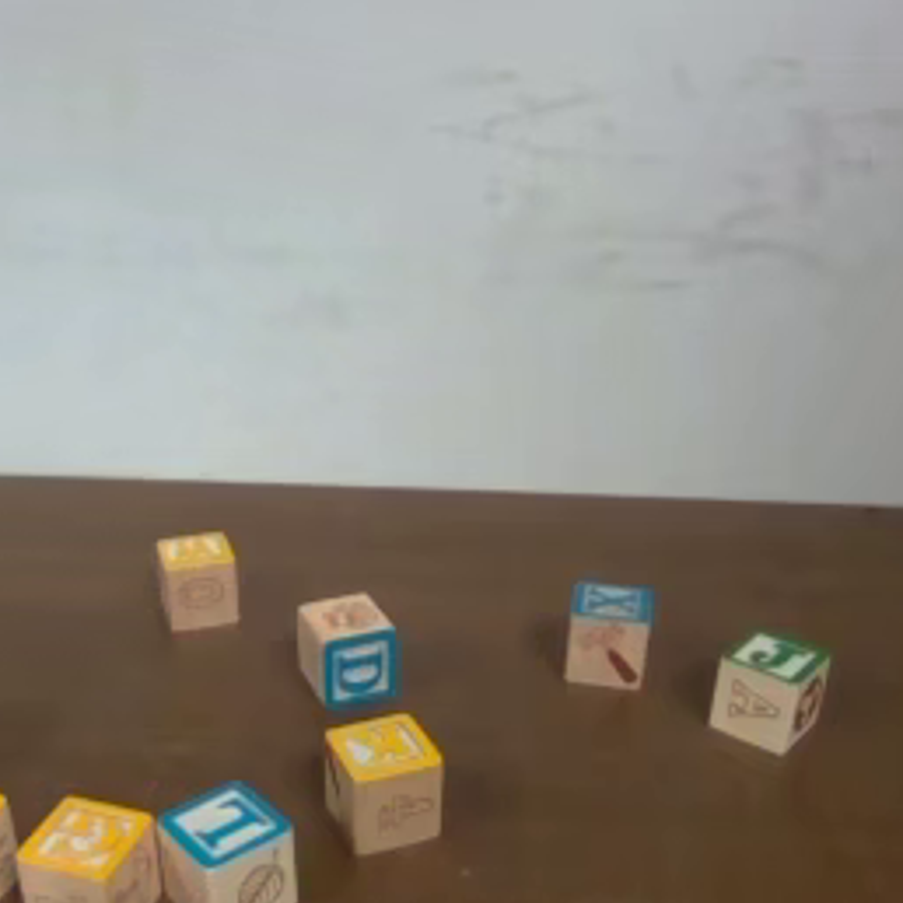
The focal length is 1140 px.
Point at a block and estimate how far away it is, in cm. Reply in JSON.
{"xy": [92, 852], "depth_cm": 32.7}
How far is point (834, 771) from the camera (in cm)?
40.9
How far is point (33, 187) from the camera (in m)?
0.578
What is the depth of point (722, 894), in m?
0.354
